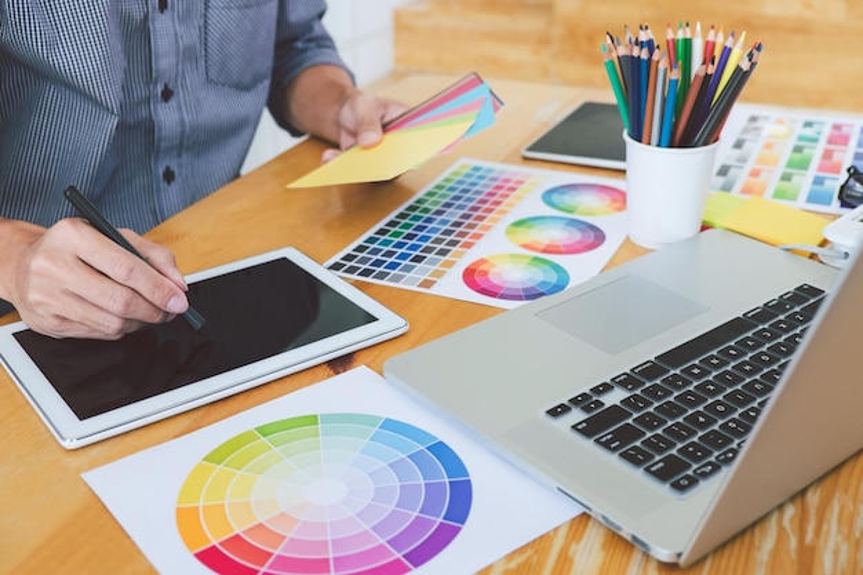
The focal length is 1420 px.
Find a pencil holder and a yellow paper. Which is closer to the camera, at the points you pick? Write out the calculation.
Pencil holder: pixel (666, 190), depth ≈ 121.0 cm
Yellow paper: pixel (386, 156), depth ≈ 133.6 cm
Compare the depths: 121.0 < 133.6
Closer to the camera: pencil holder
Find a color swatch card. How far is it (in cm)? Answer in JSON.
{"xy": [495, 233], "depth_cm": 126.3}
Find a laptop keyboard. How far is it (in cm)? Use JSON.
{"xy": [695, 395], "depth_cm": 98.1}
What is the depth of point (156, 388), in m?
1.037
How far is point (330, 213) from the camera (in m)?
1.324
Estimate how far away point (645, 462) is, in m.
0.928
